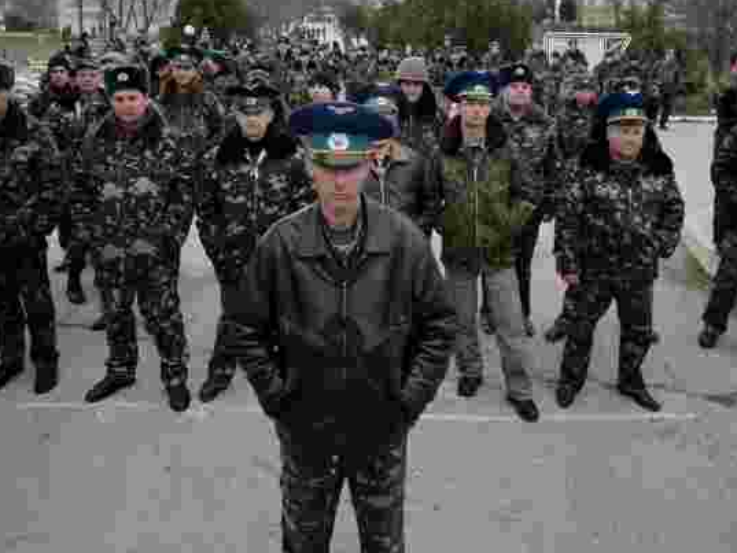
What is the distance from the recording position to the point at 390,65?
807 inches

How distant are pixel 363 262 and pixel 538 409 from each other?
116 inches

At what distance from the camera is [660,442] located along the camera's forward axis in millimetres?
4656

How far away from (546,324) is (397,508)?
433 cm

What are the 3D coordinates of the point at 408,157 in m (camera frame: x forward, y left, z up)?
(4.91, -0.26, 0.82)

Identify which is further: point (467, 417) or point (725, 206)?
point (725, 206)

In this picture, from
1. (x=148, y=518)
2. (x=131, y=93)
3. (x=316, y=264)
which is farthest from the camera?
(x=131, y=93)

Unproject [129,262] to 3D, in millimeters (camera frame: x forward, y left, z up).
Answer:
(4750, 1618, 94)

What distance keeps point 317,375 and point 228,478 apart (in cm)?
190

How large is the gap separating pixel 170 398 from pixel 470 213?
2.41 metres

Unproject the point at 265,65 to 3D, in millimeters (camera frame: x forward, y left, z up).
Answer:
(11548, 1694, 3455)

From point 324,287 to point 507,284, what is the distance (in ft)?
9.19

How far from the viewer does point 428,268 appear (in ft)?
8.55

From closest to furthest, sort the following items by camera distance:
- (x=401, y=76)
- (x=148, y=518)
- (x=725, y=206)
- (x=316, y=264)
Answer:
(x=316, y=264) < (x=148, y=518) < (x=725, y=206) < (x=401, y=76)

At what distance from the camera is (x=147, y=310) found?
488cm

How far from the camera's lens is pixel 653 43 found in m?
26.3

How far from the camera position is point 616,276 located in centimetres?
484

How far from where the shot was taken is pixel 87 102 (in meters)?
7.99

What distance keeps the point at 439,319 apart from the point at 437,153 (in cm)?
270

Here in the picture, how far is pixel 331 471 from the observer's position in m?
2.66

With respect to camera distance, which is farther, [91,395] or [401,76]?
[401,76]

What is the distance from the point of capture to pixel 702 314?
22.6 ft

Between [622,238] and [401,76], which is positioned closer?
[622,238]
